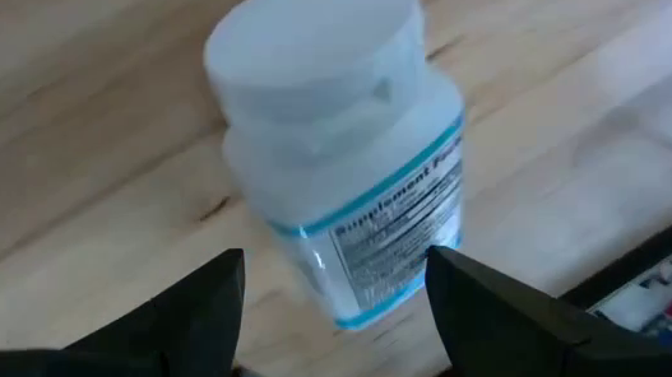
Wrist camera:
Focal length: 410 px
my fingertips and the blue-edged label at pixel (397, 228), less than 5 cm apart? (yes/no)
yes
